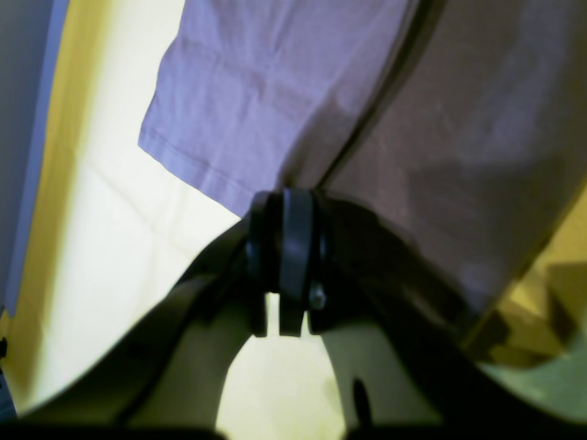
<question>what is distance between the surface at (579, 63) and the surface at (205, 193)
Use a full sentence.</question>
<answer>As the crow flies, the surface at (579, 63) to the surface at (205, 193) is 202 mm.</answer>
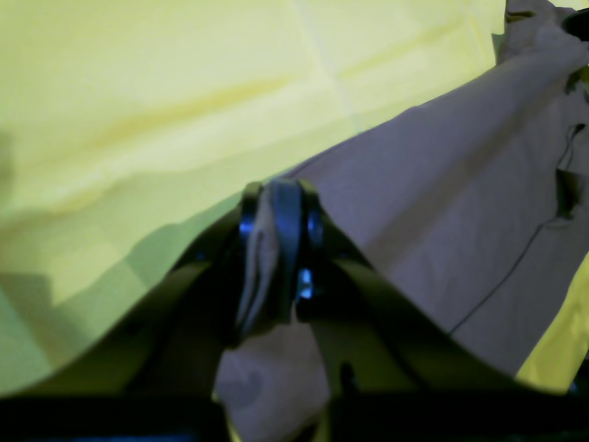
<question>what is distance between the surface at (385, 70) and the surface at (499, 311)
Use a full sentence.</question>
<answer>As the crow flies, the surface at (385, 70) to the surface at (499, 311) is 221 mm.</answer>
